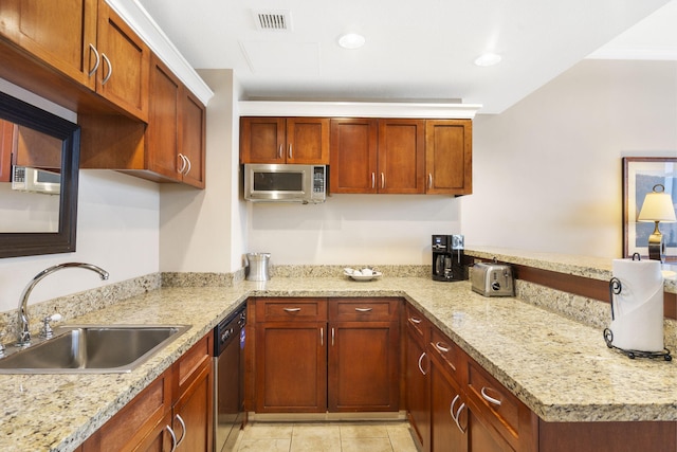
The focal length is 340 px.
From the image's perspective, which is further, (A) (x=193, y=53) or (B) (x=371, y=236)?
(B) (x=371, y=236)

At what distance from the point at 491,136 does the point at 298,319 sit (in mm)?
2633

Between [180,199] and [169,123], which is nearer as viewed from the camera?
[169,123]

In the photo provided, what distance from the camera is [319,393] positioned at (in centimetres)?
233

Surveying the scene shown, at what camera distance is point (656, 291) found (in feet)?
3.44

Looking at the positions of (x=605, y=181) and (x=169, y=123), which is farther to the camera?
(x=605, y=181)

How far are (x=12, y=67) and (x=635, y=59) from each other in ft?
16.3

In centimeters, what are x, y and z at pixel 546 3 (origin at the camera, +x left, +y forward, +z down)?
(-107, 173, -114)

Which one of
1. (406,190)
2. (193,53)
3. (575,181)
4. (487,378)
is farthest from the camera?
(575,181)

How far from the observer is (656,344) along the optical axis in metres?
1.06

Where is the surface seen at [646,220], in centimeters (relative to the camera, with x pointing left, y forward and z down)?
(-300, 328, -5)

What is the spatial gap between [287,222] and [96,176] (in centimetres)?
148

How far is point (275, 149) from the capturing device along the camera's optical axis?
267 cm

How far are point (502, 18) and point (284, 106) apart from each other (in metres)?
1.56

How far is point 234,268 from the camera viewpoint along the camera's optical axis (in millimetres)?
2553

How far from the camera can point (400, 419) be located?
7.80ft

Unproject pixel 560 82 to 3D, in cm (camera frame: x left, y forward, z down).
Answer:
(-228, 347, -148)

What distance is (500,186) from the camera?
3.41 m

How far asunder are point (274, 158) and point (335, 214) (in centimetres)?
74

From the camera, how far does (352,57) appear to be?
227cm

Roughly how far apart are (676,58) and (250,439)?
5.35 metres

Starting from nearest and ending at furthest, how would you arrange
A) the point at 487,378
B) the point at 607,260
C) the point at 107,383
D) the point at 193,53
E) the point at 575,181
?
the point at 107,383
the point at 487,378
the point at 607,260
the point at 193,53
the point at 575,181

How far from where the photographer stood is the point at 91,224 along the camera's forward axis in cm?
176
